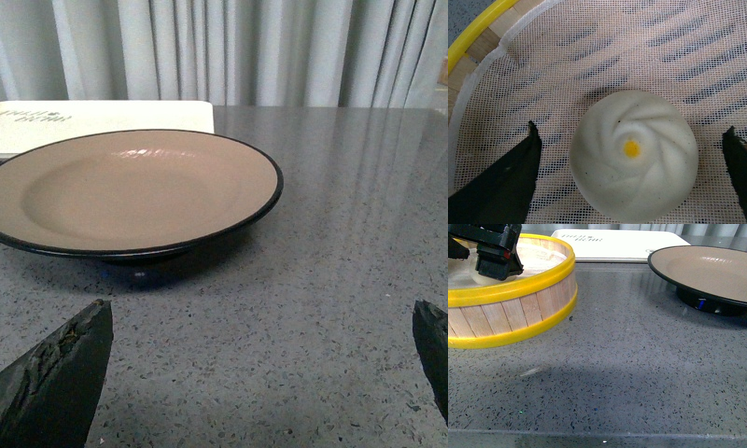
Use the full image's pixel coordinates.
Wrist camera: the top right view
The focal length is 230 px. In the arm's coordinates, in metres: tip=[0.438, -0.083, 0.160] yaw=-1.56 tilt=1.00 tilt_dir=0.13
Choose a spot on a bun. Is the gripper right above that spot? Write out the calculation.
Bun: pixel (632, 158)
Spot straight below the gripper: (629, 140)
Offset right in the image ≈ 0.001 m
Offset up in the image ≈ -0.010 m
Image right, in the arm's axes = (cos(yaw), sin(yaw)) = (cos(-1.56), sin(-1.56)) = (0.011, -1.000)
Image up, in the arm's axes = (-sin(yaw), cos(yaw)) = (1.000, 0.011)
Move = offset right × image right + offset up × image up = 0.001 × (0.011, -1.000) + (-0.010) × (1.000, 0.011) = (-0.010, -0.001) m
Goal = tip + move = (0.438, -0.083) + (-0.010, -0.001) = (0.428, -0.084) m
Length of the move = √((-0.010)² + (-0.001)²) = 0.010 m
Lined up (within 0.02 m)? 0.010 < 0.02, so yes
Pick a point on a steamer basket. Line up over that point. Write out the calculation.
Steamer basket: pixel (486, 41)
Spot straight below the gripper: (629, 140)
Offset right in the image ≈ -0.073 m
Offset up in the image ≈ 0.051 m
Image right, in the arm's axes = (cos(yaw), sin(yaw)) = (cos(-1.56), sin(-1.56)) = (0.011, -1.000)
Image up, in the arm's axes = (-sin(yaw), cos(yaw)) = (1.000, 0.011)
Move = offset right × image right + offset up × image up = -0.073 × (0.011, -1.000) + 0.051 × (1.000, 0.011) = (0.050, 0.074) m
Goal = tip + move = (0.438, -0.083) + (0.050, 0.074) = (0.488, -0.009) m
Length of the move = √(0.050² + 0.074²) = 0.089 m
Already lined up (within 0.02 m)? 0.089 ≥ 0.02, so no
